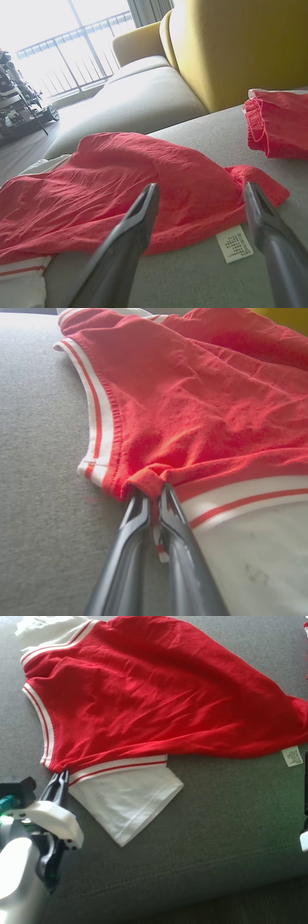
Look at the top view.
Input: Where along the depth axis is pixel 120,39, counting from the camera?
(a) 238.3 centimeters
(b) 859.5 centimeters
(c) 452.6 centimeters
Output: a
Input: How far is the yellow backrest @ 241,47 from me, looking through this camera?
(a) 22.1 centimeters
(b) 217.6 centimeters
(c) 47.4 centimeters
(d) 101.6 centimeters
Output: c
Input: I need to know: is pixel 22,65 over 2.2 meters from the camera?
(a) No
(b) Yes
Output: b
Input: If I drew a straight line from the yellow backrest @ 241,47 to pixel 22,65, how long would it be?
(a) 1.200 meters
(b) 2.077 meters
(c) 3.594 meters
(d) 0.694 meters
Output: c
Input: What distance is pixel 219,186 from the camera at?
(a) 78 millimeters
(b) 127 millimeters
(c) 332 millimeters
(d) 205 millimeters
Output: d
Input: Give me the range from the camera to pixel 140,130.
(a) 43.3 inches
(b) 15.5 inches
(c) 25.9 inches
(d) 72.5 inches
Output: c
